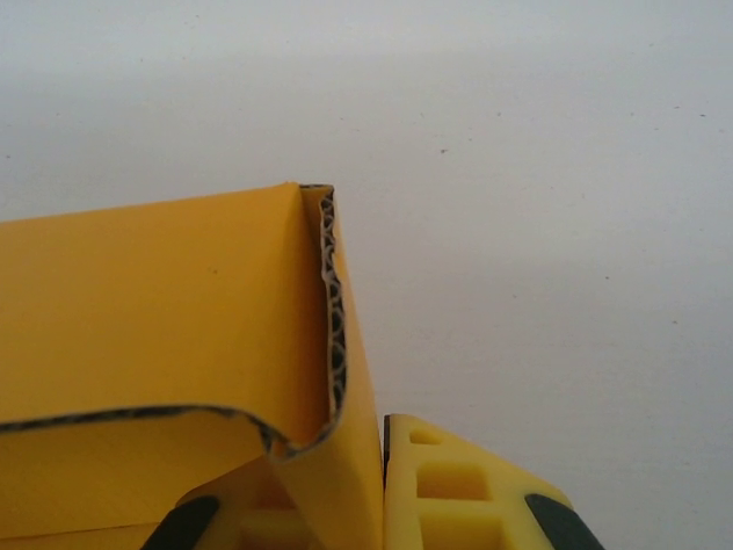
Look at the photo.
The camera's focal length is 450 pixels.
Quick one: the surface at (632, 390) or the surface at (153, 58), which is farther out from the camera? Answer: the surface at (153, 58)
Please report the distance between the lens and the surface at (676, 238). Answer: 15.1 cm
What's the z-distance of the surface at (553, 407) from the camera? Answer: 13.4 cm
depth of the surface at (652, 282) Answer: 14.6 cm
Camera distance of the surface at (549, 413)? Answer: 13.3 cm
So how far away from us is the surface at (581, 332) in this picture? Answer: 14.2 cm
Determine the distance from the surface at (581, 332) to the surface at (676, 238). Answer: 4.9 cm
